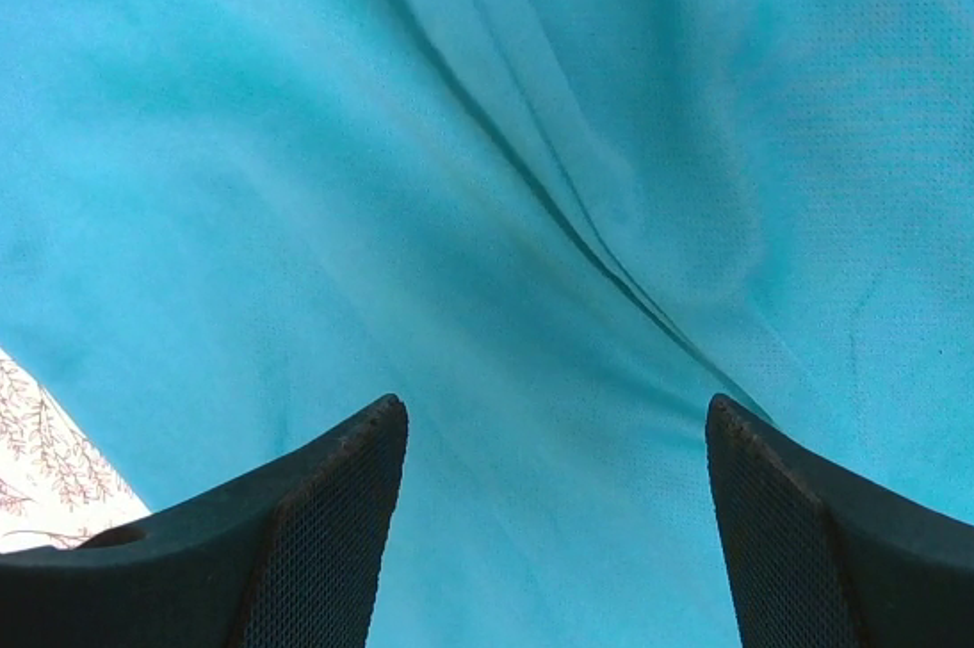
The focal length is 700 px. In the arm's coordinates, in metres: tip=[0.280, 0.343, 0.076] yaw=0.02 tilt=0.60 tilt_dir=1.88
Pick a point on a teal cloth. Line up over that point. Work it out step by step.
Teal cloth: pixel (552, 166)
Where the gripper would land: (593, 330)
Offset right in the image ~ -0.011 m
Offset up in the image ~ 0.047 m
Image right, in the arm's axes = (cos(yaw), sin(yaw)) = (cos(0.02), sin(0.02)) = (1.000, 0.020)
Image up, in the arm's axes = (-sin(yaw), cos(yaw)) = (-0.020, 1.000)
Move = offset right * image right + offset up * image up = -0.011 * (1.000, 0.020) + 0.047 * (-0.020, 1.000) = (-0.012, 0.047) m
Target = tip + move = (0.280, 0.343) + (-0.012, 0.047) = (0.268, 0.390) m
Distance to move = sqrt((-0.012)**2 + 0.047**2) = 0.049 m
Lined up before the move (within 0.02 m)? 0.049 >= 0.02, so no
